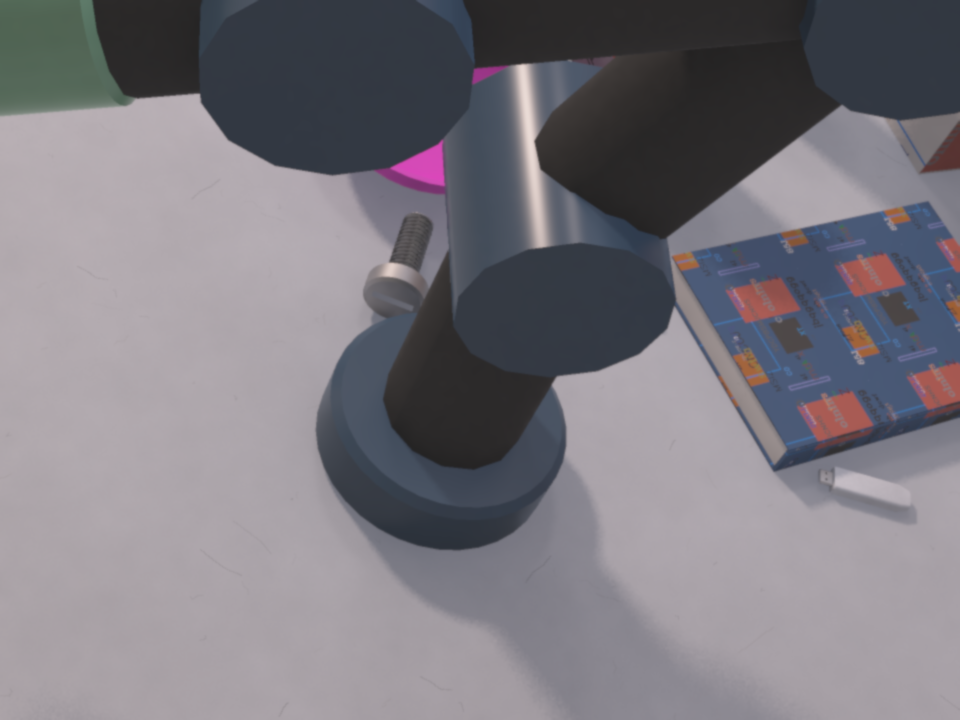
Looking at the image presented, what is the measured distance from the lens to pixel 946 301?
3.322 feet

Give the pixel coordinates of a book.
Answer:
(831, 330)

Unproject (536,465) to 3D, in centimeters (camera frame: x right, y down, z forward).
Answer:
(2.5, 4.7, 84.5)

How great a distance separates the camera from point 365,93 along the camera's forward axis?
1.913 ft

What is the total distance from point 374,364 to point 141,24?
0.291m

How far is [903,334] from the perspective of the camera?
3.242ft

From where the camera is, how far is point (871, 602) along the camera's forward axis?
2.967ft

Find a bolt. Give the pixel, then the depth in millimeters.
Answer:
[402,271], 892 millimeters

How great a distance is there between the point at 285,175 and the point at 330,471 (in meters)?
0.178

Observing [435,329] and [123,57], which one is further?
[435,329]

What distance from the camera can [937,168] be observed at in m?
1.097

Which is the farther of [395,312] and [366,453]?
[395,312]

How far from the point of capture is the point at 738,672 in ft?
2.814

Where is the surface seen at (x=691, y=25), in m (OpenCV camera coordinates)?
(0.067, -0.107, 0.604)

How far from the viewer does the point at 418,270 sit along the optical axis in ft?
2.994

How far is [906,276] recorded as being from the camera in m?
1.014

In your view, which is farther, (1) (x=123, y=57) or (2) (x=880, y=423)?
(2) (x=880, y=423)

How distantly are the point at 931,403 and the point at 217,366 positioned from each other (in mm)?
365

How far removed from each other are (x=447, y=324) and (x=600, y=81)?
0.130m
